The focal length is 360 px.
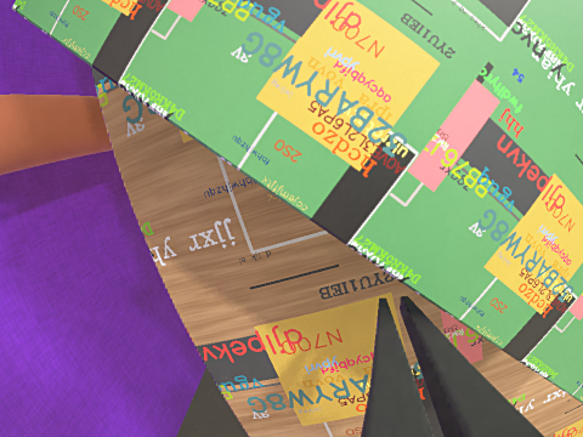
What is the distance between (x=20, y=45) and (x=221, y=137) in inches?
25.34

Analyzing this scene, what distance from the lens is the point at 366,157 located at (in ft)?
0.23

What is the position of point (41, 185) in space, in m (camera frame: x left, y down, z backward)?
(0.397, -0.052, -0.470)

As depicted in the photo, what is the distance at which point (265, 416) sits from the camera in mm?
199

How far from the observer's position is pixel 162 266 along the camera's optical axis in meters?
0.18

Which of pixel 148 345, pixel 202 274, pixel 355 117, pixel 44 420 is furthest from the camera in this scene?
pixel 148 345

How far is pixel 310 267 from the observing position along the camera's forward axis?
16.8 cm

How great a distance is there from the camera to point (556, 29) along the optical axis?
58 mm

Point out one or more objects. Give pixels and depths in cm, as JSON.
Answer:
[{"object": "box", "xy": [462, 149], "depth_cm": 6.9}]

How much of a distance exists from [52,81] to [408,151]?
691 mm

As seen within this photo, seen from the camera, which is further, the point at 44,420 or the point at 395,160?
the point at 44,420

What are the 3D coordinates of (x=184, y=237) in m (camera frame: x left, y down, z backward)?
(0.053, 0.009, -0.170)

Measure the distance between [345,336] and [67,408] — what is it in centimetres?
45.4

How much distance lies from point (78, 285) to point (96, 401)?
183mm

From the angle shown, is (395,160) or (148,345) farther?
(148,345)

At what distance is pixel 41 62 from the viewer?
493 mm

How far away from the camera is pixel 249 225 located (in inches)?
6.51

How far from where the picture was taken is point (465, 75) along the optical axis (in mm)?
64
